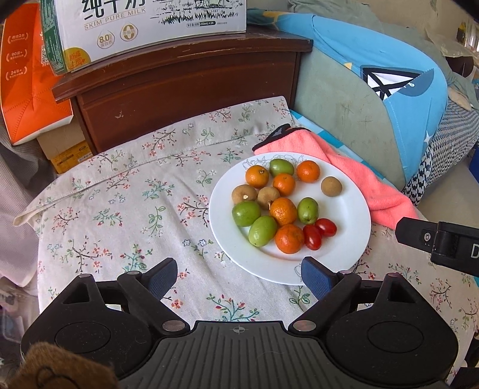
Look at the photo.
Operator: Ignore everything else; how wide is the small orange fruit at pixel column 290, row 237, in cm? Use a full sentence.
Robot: Side to side, the width of the small orange fruit at pixel column 290, row 237 is about 3.1 cm.
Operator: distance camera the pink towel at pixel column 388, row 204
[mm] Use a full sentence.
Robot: The range from the camera to the pink towel at pixel column 388, row 204 is 259 mm.
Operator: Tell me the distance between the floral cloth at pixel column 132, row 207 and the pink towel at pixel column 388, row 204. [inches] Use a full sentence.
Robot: In the real scene, the floral cloth at pixel column 132, row 207 and the pink towel at pixel column 388, row 204 are separated by 14.0 in, point to point.
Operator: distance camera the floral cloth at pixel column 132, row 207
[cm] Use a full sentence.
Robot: Measured from the camera, the floral cloth at pixel column 132, row 207 is 28.5 cm away.
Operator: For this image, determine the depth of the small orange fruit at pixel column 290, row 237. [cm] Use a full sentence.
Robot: The small orange fruit at pixel column 290, row 237 lies at roughly 22.4 cm from the camera.
